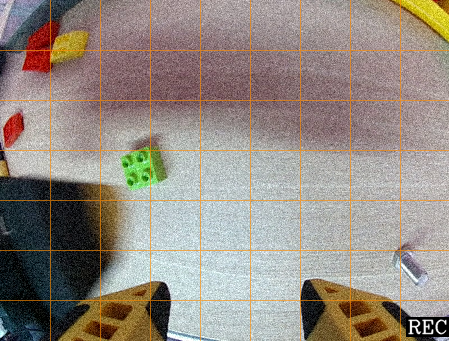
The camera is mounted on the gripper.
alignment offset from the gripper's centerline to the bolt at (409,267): 0.166 meters to the right and 0.063 meters down
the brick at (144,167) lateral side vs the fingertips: left
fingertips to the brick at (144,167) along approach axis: 0.115 meters
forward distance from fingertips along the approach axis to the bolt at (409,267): 0.042 meters
